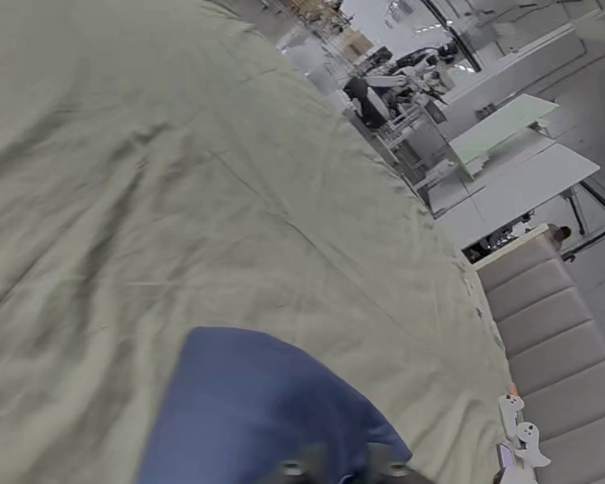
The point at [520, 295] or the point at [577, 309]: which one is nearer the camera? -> The point at [577, 309].
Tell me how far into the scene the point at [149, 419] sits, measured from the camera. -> 165mm.
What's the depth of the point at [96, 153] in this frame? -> 250mm.
